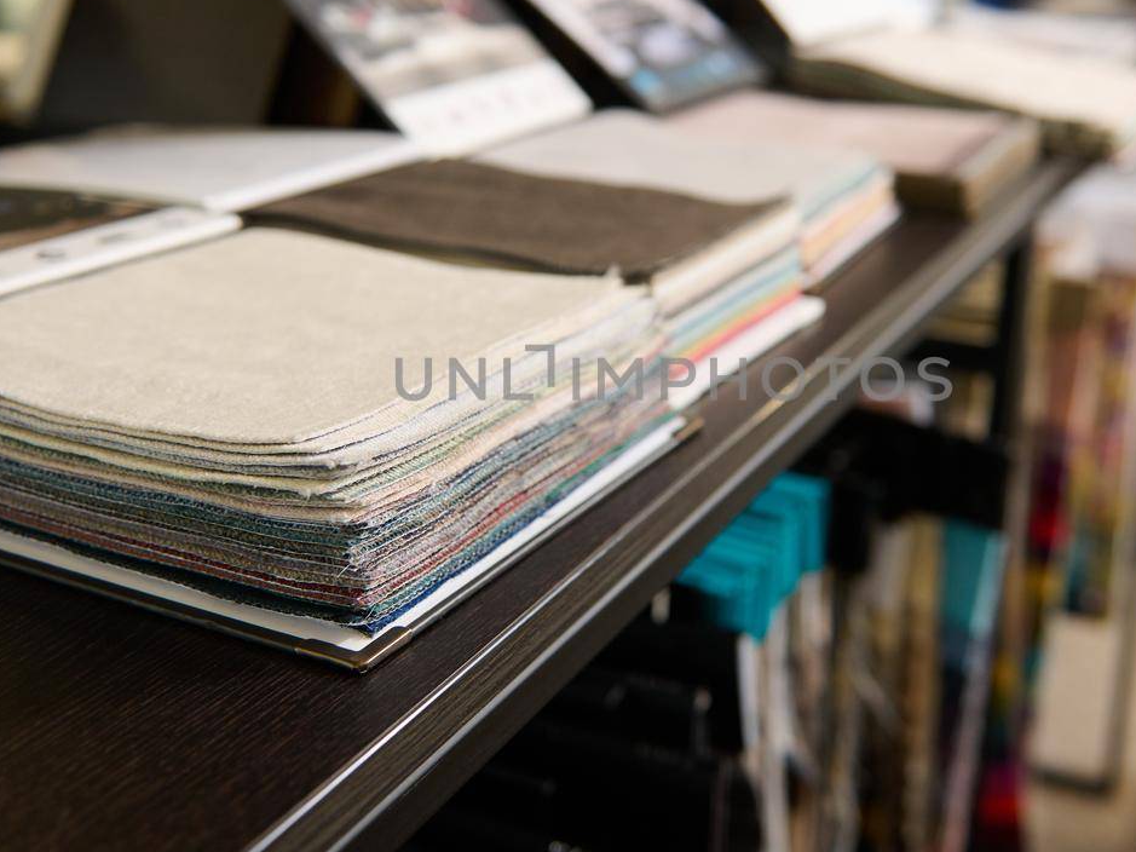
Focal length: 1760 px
The camera sees the fabric sample book at pixel (253,414) at a depth of 705 mm.
The distance from the camera to the brown fabric swatch at pixel (517,217) comes out to 986 mm.
The beige fabric swatch at pixel (234,335) sits 801 mm from the camera.
Relative to the spot at pixel (342,447), the spot at pixel (244,115) is further back by 598 mm.
From the viewpoint of this photo, the spot at pixel (416,35) is 1228 mm away.
Seen from the camera, the spot at pixel (22,403) lies at a depth of 722 mm.
